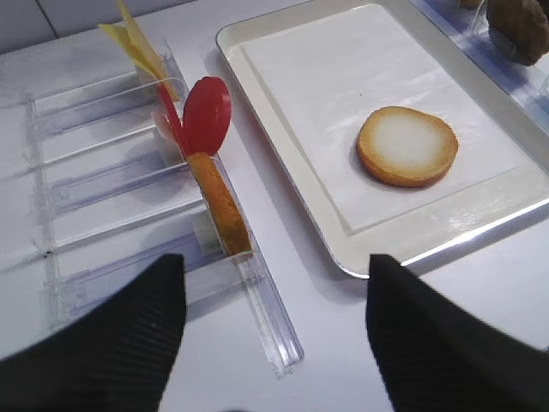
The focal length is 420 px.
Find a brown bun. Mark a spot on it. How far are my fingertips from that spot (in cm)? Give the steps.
Where the fingertips would meet: pixel (279, 283), depth ~ 12.1 cm
Brown bun: pixel (407, 146), depth ~ 42.6 cm
Forward = object depth - fingertip depth = 42.6 - 12.1 = 30.5 cm
Right of the fingertips ~ 13.2 cm
Down from the fingertips ~ -6.8 cm
Straight-line distance = sqrt(forward**2 + right**2 + down**2) = sqrt(30.5**2 + 13.2**2 + (-6.8)**2) = 33.9 cm
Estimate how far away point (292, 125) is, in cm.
46.4
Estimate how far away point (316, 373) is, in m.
0.33
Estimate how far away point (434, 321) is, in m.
0.08
